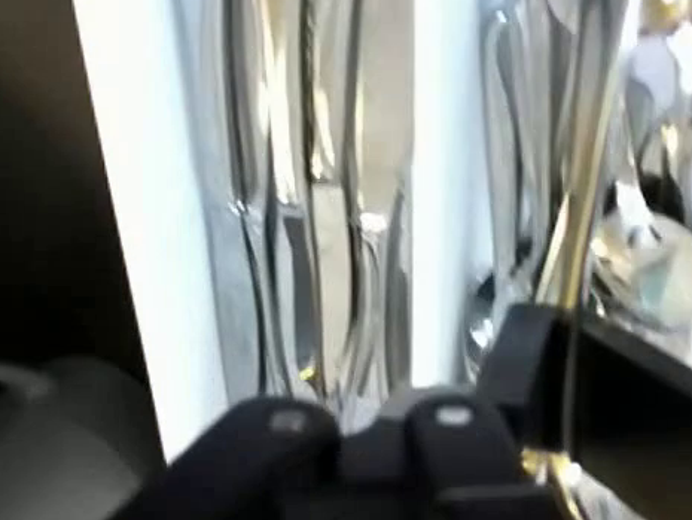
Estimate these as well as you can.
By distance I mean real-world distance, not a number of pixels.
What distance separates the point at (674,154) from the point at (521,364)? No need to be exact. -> 19 cm
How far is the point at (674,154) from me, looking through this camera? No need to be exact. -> 32 cm
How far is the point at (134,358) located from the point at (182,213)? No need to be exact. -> 10 cm
